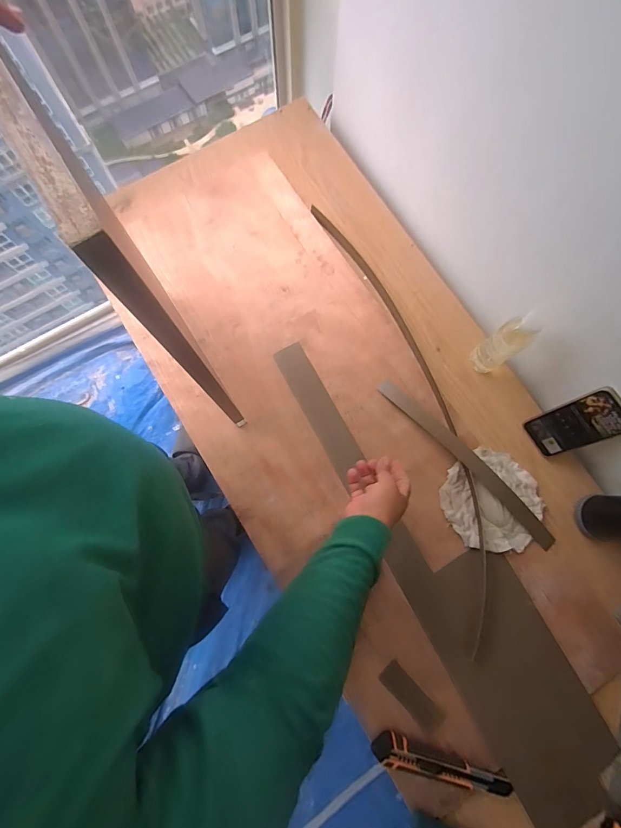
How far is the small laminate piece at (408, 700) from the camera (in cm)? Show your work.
Opposite edges: (385, 667), (438, 727)
Real size ≈ 13.4 cm
Size in the image = √((438 − 385)² + (727 − 667)²) = 80 px
Focal length ≈ 380 px
Distance from the camera = focal length × real size / size in the image = 380 × 13.4 / 80 = 63.6 cm
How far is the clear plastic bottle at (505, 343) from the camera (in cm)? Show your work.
Opposite edges: (473, 367), (535, 320)
Real size ≈ 14.0 cm
Size in the image = √((535 − 473)² + (367 − 320)²) = 78 px
Distance from the camera = focal length × real size / size in the image = 380 × 14.0 / 78 = 68.2 cm
